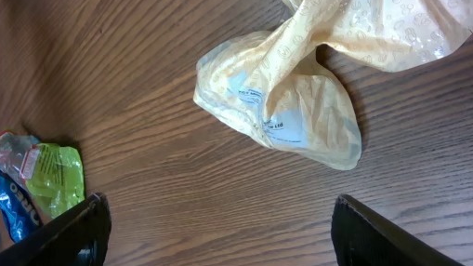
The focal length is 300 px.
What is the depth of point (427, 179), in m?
0.21
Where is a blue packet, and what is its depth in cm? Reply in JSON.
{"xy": [8, 196], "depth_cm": 50.0}
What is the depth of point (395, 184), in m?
0.22
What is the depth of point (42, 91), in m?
0.41
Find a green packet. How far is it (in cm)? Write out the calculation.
Position in the image: (51, 173)
Opposite edges: (27, 190), (81, 162)
Apparent size = √((81 − 27)² + (190 − 162)²) = 61 px
Real size ≈ 8.6 cm
Depth = focal length × real size / apparent size = 300 × 8.6 / 61 = 42.3 cm
